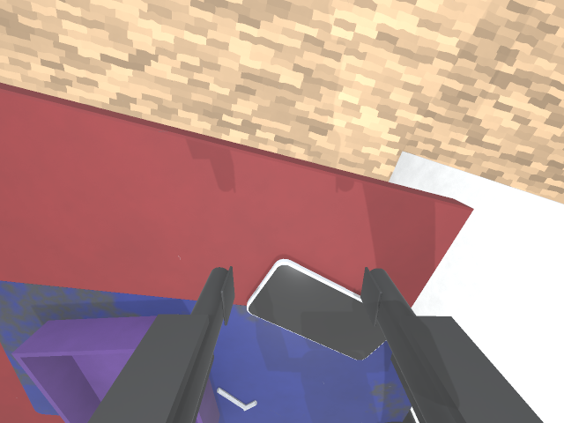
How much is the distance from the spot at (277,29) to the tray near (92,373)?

1021 mm

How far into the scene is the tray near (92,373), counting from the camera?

288 mm

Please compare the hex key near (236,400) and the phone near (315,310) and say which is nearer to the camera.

the phone

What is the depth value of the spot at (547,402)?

384 mm

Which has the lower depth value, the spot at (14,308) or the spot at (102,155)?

the spot at (102,155)

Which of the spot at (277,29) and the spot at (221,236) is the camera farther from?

the spot at (277,29)

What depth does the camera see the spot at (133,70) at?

863 mm

